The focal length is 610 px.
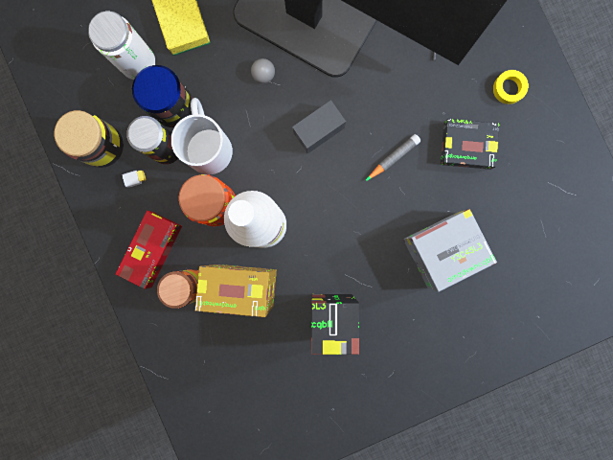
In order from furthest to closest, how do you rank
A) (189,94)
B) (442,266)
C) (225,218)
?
(189,94)
(442,266)
(225,218)

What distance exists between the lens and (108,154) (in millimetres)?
965

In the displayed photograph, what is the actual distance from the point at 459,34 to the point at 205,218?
43.7cm

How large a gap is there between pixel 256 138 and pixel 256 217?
30.9cm

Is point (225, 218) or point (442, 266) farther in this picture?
point (442, 266)

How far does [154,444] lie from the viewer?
5.542 feet

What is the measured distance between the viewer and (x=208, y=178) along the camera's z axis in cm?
89.2

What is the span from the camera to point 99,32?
2.860ft

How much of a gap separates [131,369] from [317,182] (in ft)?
3.202

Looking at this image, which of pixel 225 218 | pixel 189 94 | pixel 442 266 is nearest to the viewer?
pixel 225 218

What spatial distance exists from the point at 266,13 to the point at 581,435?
1405 mm

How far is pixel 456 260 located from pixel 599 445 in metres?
1.098

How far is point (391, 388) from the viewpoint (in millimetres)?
996

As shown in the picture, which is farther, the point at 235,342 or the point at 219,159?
the point at 235,342

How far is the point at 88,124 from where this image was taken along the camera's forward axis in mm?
908

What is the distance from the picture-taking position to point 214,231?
3.316ft

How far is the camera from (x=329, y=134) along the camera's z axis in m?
0.977

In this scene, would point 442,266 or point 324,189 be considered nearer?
point 442,266

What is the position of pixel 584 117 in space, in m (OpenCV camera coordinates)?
(0.463, -0.187, 1.007)

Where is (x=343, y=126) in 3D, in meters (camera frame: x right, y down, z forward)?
(0.060, -0.169, 0.984)

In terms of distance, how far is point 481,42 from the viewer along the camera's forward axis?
3.331 ft

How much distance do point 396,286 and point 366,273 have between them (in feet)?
0.174

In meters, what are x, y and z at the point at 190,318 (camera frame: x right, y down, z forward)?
(-0.193, 0.147, 1.006)
